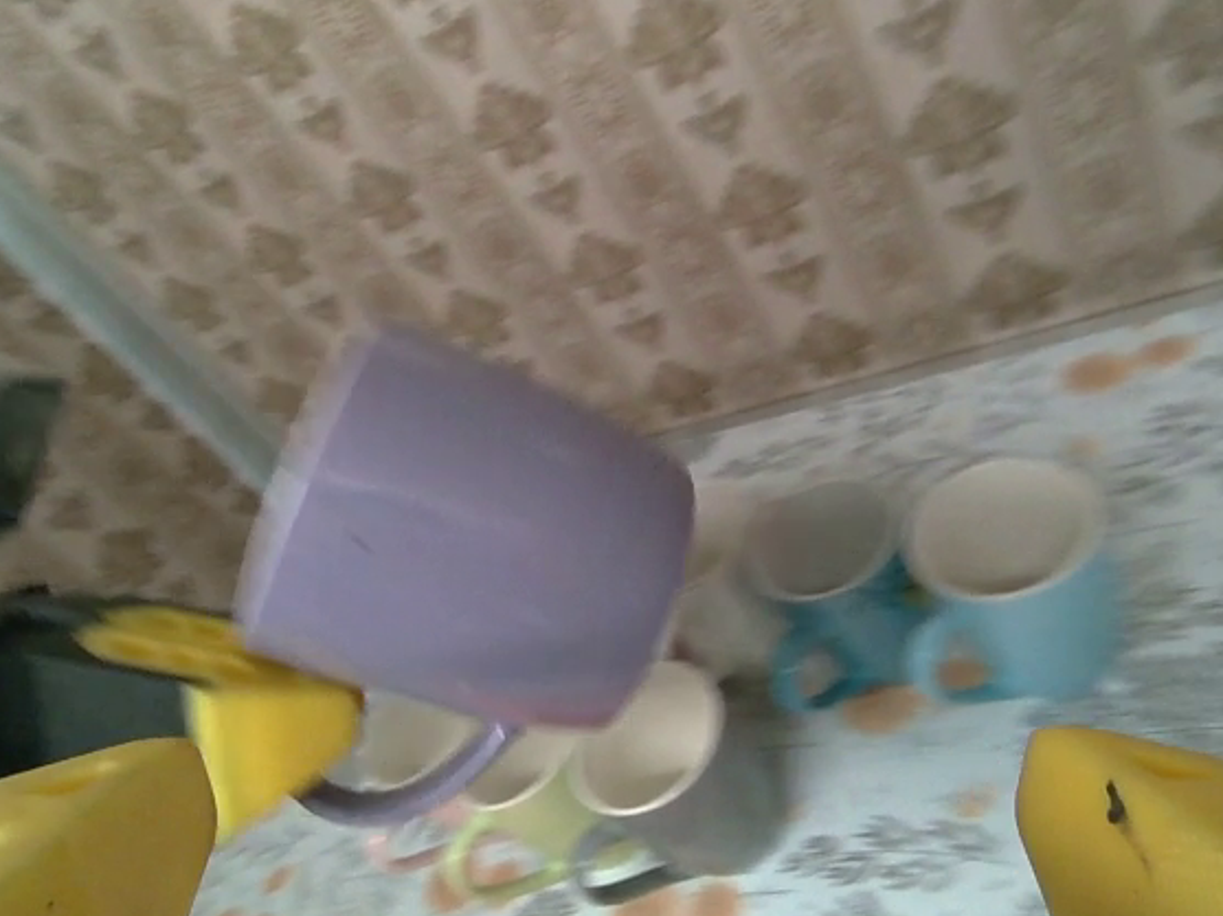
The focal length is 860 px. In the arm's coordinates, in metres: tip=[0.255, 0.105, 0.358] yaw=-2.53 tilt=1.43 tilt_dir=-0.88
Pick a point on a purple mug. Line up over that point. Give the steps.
Purple mug: pixel (468, 548)
Spot straight below the gripper: below the picture
Error right in the picture ≈ -0.042 m
Error up in the picture ≈ 0.080 m
Picture right, in the arm's axes = (cos(yaw), sin(yaw)) = (cos(-2.53), sin(-2.53)) = (-0.819, -0.574)
Picture up, in the arm's axes = (-sin(yaw), cos(yaw)) = (0.574, -0.819)
Move = error right × picture right + error up × picture up = -0.042 × (-0.819, -0.574) + 0.080 × (0.574, -0.819) = (0.080, -0.041) m
Target = tip + move = (0.255, 0.105) + (0.080, -0.041) = (0.335, 0.064) m
Distance to move = √(0.080² + (-0.041)²) = 0.090 m
Lined up to begin with (within 0.02 m)? 0.090 ≥ 0.02, so no
